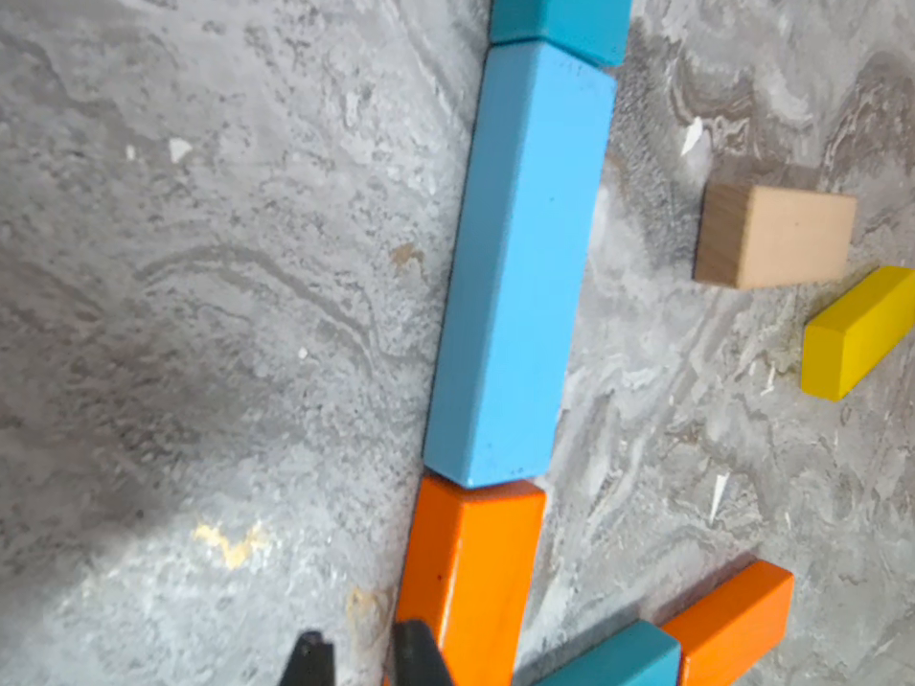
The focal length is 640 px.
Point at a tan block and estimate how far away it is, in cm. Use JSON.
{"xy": [773, 234], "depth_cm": 20.2}
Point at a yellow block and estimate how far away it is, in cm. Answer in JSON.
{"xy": [862, 326], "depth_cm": 26.6}
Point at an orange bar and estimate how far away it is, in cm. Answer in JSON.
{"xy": [472, 545], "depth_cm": 13.7}
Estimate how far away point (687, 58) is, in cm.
18.4
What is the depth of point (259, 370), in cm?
11.6
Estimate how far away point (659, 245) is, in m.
0.191
